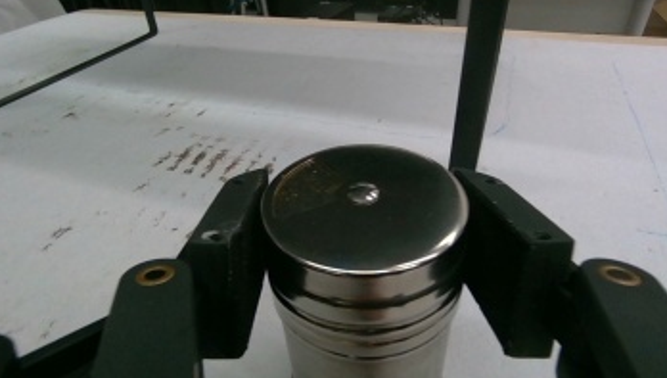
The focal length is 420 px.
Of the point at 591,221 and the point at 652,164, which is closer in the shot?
the point at 591,221

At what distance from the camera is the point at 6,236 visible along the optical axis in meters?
0.196

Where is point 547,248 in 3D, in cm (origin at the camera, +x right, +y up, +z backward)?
(3.5, -1.0, -7.0)

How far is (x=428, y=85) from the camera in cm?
30.9

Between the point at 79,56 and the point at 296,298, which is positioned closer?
the point at 296,298

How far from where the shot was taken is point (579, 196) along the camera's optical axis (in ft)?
0.654

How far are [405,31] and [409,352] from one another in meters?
0.389

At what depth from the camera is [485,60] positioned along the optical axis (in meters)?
0.157

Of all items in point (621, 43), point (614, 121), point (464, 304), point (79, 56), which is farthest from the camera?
point (79, 56)

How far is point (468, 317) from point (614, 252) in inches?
2.81

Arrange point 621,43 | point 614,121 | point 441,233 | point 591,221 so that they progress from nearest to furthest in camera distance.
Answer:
point 441,233 → point 591,221 → point 614,121 → point 621,43

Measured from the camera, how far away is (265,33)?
1.433 ft

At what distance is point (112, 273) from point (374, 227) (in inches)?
5.69

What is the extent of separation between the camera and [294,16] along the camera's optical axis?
2406 mm

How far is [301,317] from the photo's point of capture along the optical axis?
7.7 cm

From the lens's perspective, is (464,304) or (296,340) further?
(464,304)

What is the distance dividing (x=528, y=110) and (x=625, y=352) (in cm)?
24.5

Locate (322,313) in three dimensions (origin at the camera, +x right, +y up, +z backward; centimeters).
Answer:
(-0.2, -2.2, -7.3)

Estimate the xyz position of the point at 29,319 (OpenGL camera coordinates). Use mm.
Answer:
(-117, -50, -158)

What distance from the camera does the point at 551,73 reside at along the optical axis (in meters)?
0.314

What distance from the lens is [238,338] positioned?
74 millimetres

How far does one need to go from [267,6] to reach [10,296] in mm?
2498

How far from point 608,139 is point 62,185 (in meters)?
0.310
